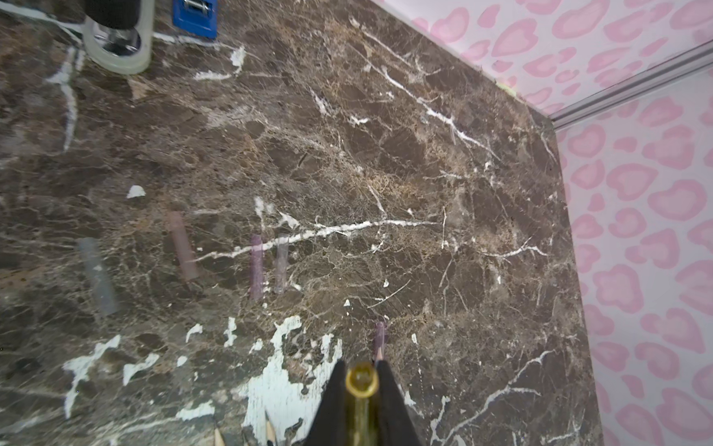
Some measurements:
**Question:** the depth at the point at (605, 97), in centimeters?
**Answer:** 58.0 cm

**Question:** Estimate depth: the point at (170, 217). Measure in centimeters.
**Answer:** 20.2 cm

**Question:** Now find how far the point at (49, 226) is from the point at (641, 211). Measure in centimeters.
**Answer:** 85.2 cm

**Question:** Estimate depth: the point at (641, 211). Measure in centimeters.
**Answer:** 54.3 cm

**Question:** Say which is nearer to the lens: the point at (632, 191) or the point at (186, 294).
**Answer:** The point at (186, 294)

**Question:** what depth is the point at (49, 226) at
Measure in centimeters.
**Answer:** 17.1 cm

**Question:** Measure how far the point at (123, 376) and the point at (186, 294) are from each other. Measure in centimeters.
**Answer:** 5.6 cm

